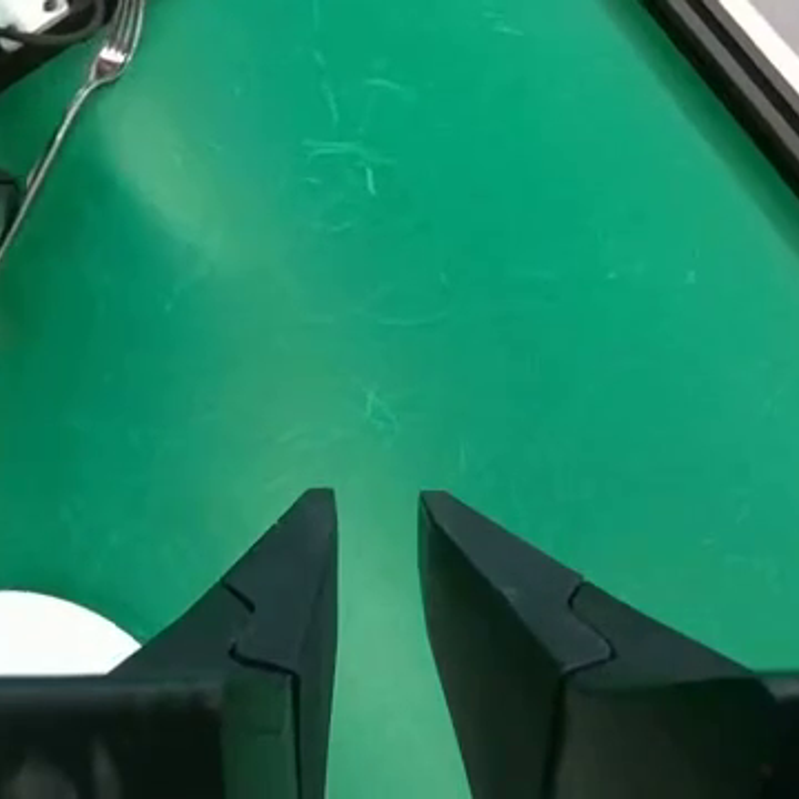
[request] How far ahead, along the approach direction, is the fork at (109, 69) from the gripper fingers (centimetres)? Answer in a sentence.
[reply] The forward offset of the fork at (109, 69) from the gripper's fingertips along the approach axis is 39.1 cm.
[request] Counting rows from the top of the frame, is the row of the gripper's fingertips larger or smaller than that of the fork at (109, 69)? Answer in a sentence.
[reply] The row number is larger for the gripper's fingertips.
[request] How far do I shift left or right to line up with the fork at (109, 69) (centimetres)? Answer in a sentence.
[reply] The left/right gap between the gripper fingers and the fork at (109, 69) measures 14.4 cm left.
